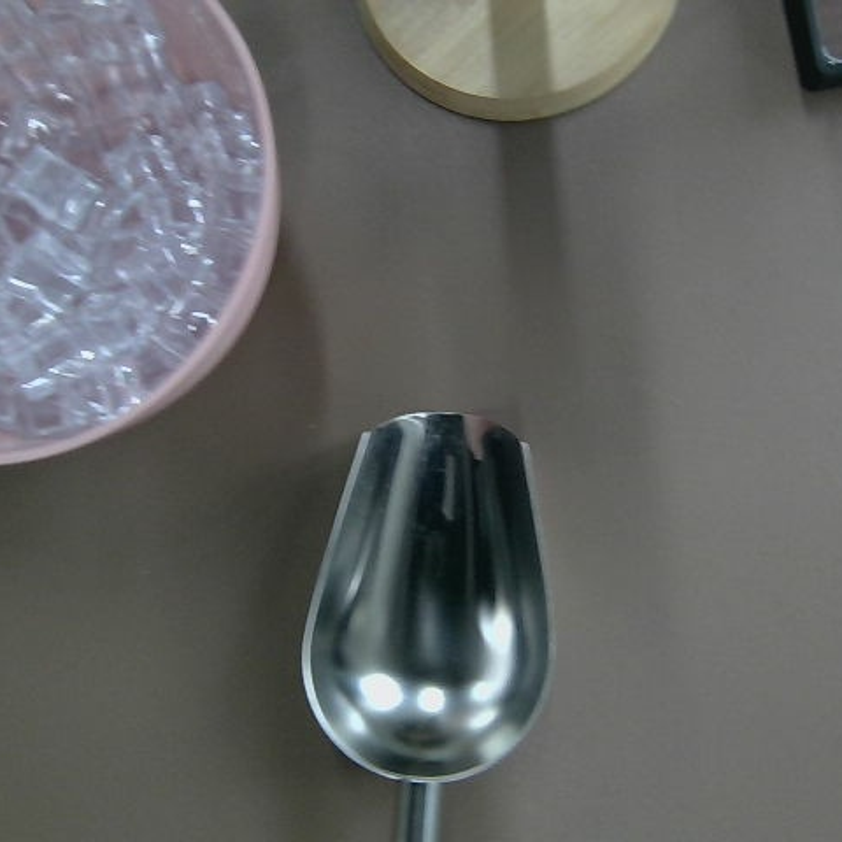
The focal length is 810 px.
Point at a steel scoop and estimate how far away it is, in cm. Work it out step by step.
Location: (428, 630)
Edge pixels: (306, 627), (548, 627)
Size in the image = 548 − 306 = 242 px
Real size ≈ 9.9 cm
Depth = focal length × real size ÷ size in the image = 810 × 9.9 ÷ 242 = 33.1 cm
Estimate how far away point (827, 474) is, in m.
0.349
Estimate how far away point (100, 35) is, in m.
0.317
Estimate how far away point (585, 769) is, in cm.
34.8
